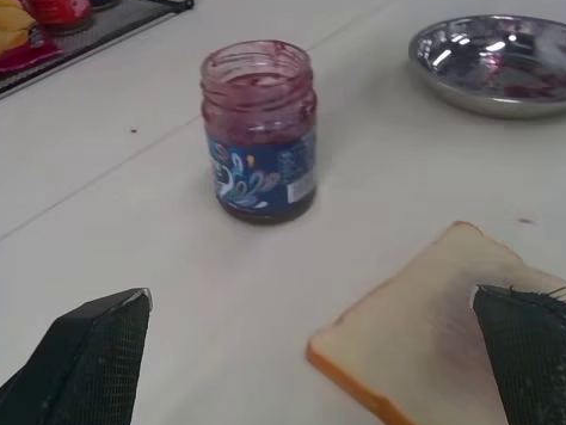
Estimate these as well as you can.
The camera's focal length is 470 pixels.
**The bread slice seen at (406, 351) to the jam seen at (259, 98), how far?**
123 millimetres

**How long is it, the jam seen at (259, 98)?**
It comes to about 91 millimetres.

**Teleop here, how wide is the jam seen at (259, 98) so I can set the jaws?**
51 millimetres or so.

